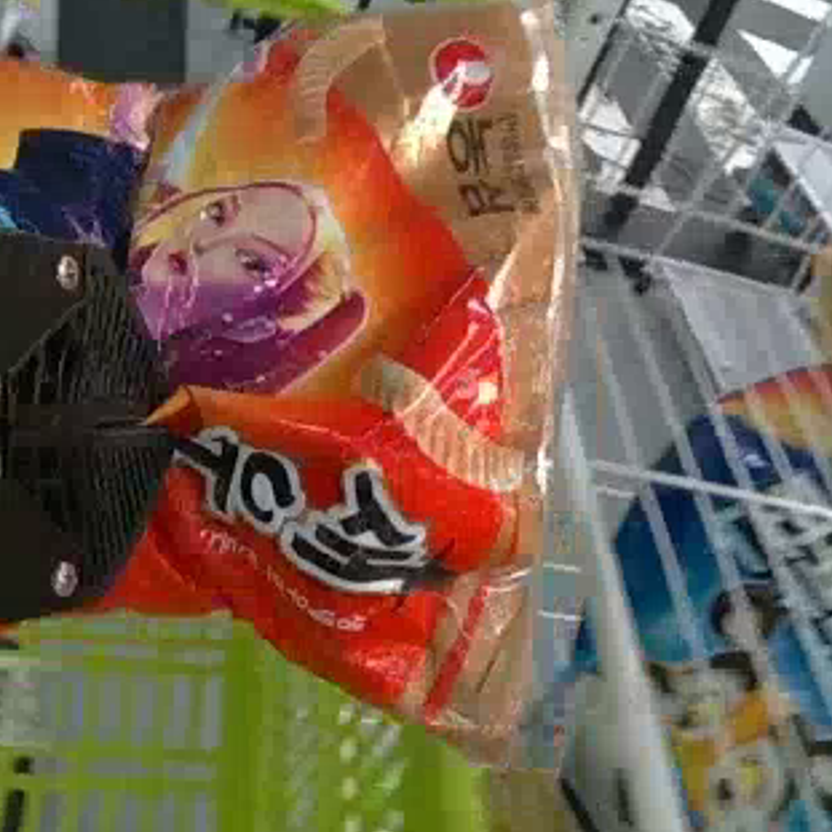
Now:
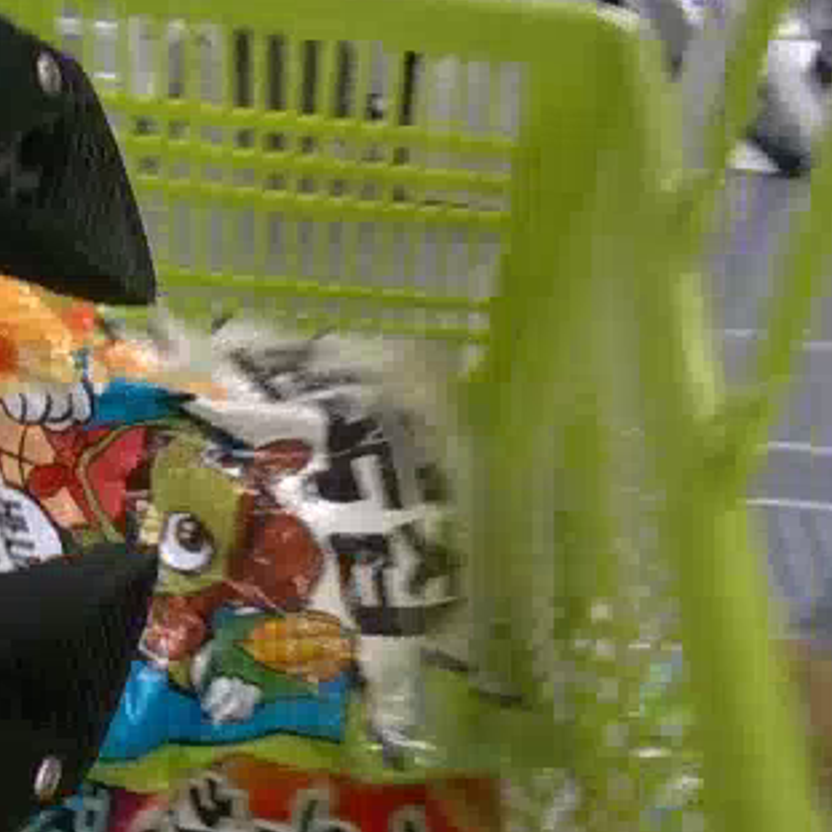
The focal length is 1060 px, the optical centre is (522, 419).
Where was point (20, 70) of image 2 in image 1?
moved
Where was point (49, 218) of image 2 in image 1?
moved
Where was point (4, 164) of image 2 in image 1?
moved
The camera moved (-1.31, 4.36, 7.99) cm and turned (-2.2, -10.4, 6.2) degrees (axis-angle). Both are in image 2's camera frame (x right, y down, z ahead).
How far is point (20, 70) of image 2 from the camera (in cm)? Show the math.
Match in image 1: it moved, so can't triangulate
Depth: about 12.9 cm
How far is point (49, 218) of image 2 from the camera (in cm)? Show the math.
Match in image 1: it moved, so can't triangulate
Depth: about 13.6 cm
